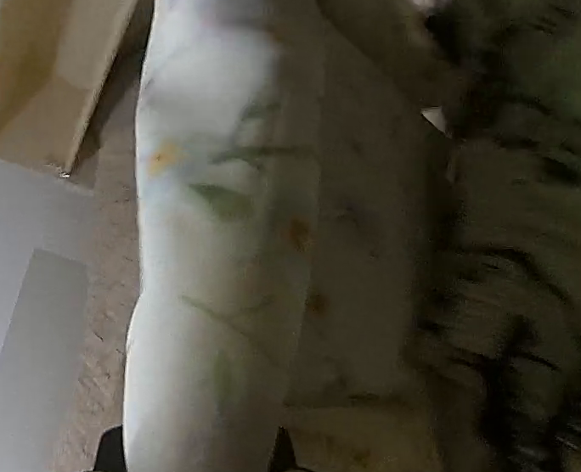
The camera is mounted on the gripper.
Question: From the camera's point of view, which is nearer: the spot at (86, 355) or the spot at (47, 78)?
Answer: the spot at (86, 355)

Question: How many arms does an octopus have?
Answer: Eight

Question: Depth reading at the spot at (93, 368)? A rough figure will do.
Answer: 105 centimeters

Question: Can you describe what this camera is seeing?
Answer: A pale, floral-patterned item that looks like fabric runs down the middle of a dim, blurry view, with dark tips at the bottom edge. Dark, rumpled material with black markings fills the right side. On the left there are a brownish textured strip, a smooth grey area and a tan, panel-like surface.

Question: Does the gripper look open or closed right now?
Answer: It looks open

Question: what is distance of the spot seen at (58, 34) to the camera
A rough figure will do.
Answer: 130 centimeters

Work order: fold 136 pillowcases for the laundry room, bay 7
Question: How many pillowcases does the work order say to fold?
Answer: 136 pillowcases

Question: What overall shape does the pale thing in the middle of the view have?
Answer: Long and roughly rectangular

